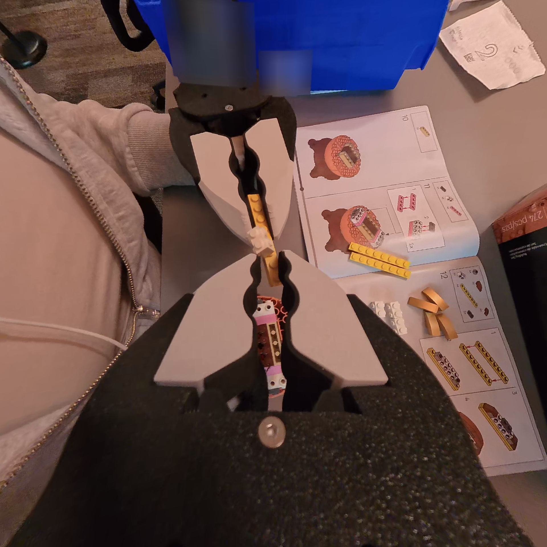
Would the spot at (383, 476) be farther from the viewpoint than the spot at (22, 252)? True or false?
False
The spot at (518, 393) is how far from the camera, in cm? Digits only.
21.5
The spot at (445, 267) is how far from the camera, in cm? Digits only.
24.2
